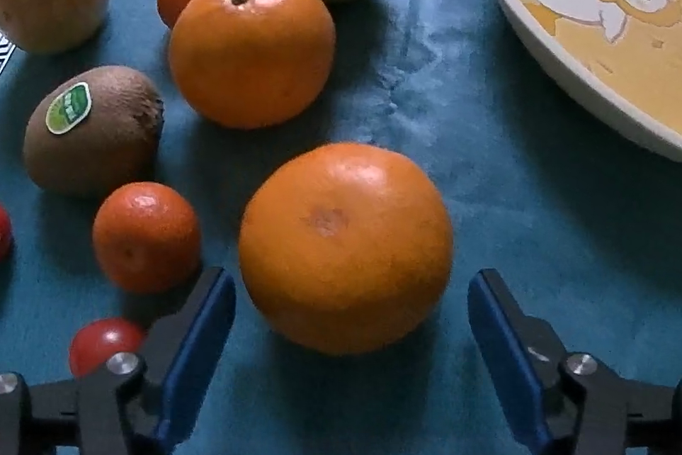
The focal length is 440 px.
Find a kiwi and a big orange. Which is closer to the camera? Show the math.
Kiwi: pixel (93, 134), depth ~ 12.9 cm
Big orange: pixel (345, 243), depth ~ 9.7 cm
Compare the depths: 9.7 < 12.9
Closer: big orange
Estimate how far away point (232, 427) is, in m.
0.12
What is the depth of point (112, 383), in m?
0.06
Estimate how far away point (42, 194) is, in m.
0.16
